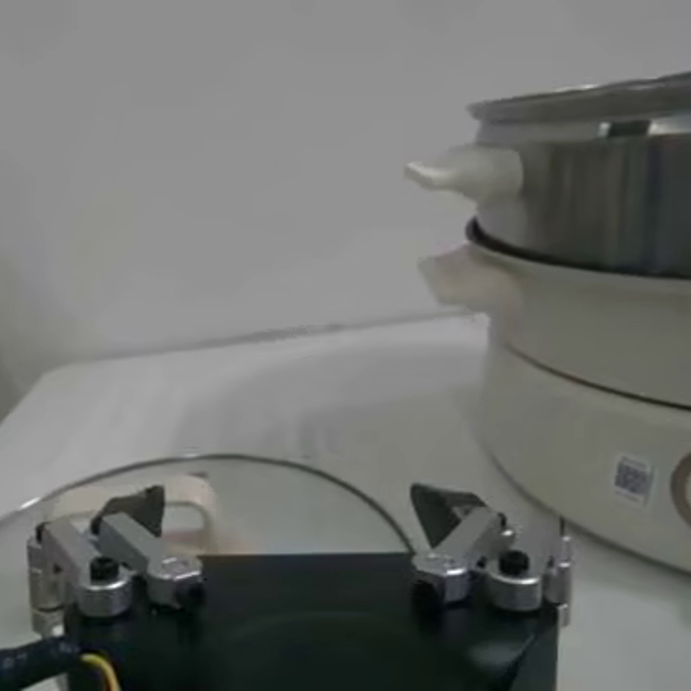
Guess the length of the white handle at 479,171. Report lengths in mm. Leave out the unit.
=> 60
